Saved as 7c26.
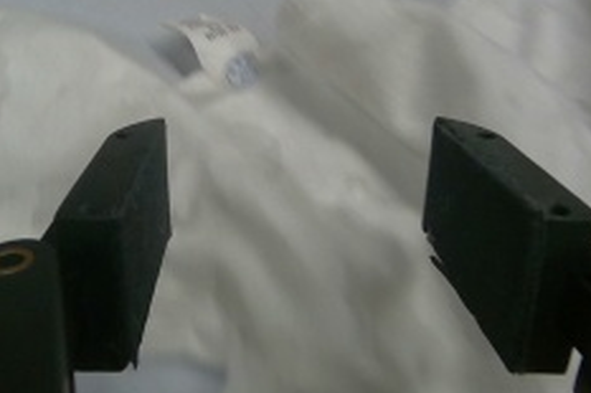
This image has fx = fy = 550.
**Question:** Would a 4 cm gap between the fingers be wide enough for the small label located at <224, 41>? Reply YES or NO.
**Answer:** YES

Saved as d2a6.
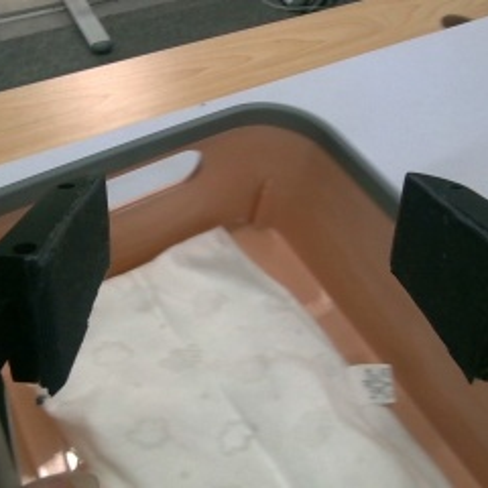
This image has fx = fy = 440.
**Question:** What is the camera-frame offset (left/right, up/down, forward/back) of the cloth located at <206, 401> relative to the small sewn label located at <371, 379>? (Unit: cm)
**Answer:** Left: 8.2 cm; down: 0.2 cm; back: 2.6 cm

